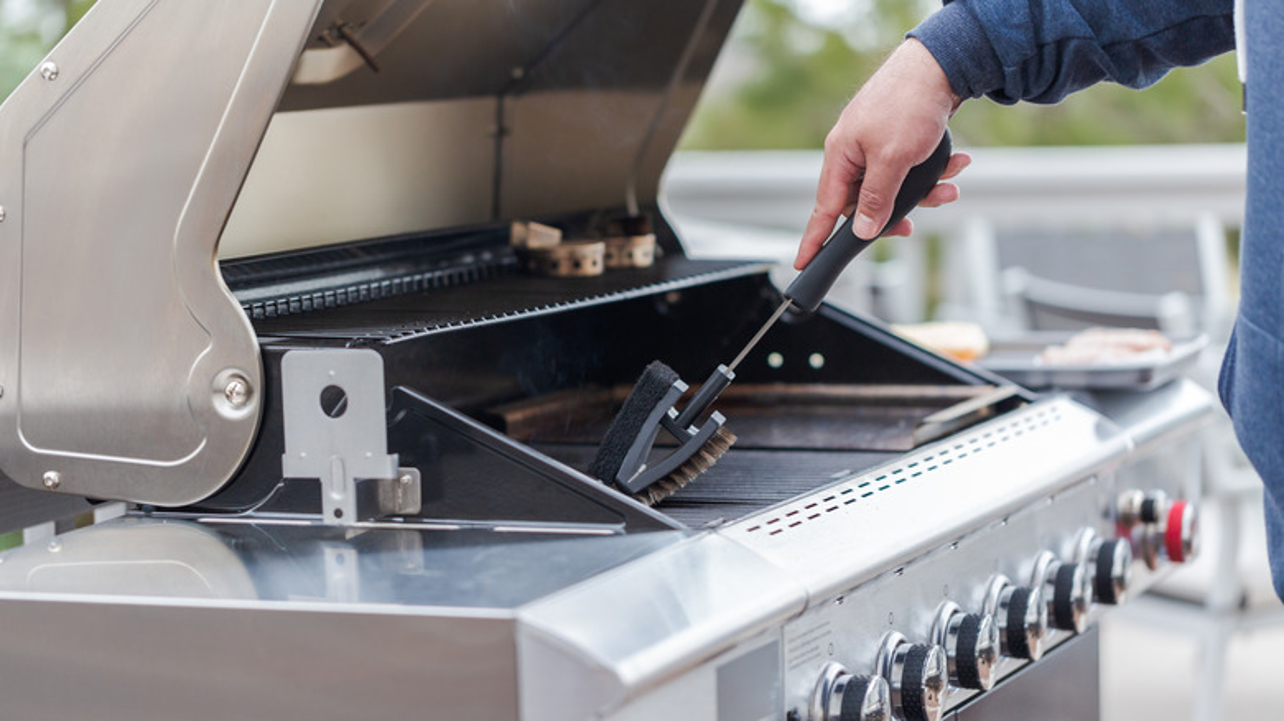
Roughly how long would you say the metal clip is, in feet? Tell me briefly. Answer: That's around 0.4 feet.
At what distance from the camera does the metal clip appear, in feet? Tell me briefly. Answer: Around 5.6 feet.
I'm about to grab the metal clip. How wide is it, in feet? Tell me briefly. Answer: Just about 0.3 feet.
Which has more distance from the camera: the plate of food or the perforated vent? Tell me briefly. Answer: It's the plate of food.
